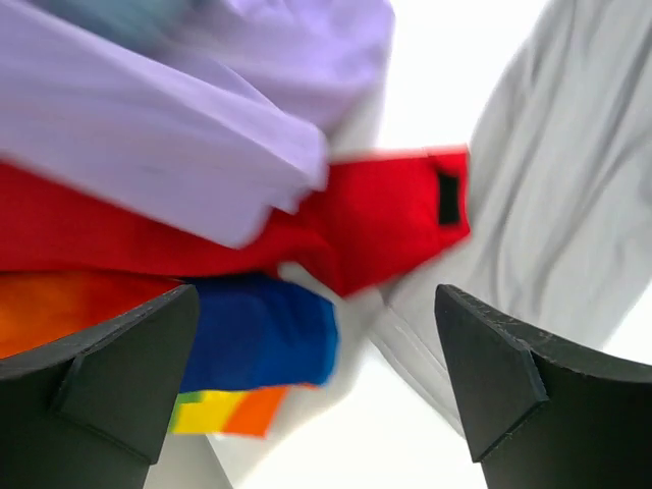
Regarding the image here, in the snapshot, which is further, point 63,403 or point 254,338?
point 254,338

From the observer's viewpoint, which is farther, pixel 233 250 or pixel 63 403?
pixel 233 250

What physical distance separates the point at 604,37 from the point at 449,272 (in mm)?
234

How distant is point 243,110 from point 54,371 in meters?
0.17

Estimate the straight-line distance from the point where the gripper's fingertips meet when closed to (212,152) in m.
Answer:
0.10

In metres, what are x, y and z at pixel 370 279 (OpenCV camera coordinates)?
(0.042, 0.030, 0.402)

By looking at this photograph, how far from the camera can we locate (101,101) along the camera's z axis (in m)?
0.16

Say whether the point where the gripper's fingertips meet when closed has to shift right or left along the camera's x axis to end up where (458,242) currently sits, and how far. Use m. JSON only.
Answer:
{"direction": "right", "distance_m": 0.118}

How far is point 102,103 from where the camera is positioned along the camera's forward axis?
0.16 meters

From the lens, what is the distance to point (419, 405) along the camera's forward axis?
38.1 cm

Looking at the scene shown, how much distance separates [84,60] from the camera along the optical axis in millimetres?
153

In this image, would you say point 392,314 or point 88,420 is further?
point 392,314

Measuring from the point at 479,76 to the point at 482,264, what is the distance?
18.7 centimetres

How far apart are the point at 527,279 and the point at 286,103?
0.24 m

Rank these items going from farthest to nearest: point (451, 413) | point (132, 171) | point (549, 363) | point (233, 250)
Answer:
point (451, 413)
point (233, 250)
point (132, 171)
point (549, 363)

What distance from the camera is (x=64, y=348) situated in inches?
3.43

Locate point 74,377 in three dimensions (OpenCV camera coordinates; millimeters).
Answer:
(-51, 26, 79)

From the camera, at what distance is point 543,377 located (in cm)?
7.5

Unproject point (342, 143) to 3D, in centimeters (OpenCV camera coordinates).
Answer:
(1.6, -12.4, 46.1)

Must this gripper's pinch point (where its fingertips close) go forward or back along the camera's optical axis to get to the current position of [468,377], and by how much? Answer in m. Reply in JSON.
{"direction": "back", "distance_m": 0.033}

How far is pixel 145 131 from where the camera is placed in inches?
7.21

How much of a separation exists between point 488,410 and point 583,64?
355 mm

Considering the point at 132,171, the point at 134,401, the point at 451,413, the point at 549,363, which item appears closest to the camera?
the point at 549,363

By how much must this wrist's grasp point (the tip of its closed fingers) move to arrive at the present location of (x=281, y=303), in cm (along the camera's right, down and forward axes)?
(-3.6, 3.1, 20.6)

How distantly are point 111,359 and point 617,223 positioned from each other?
13.83 inches

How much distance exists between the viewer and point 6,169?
0.594ft

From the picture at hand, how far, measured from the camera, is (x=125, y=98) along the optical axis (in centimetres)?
16.7
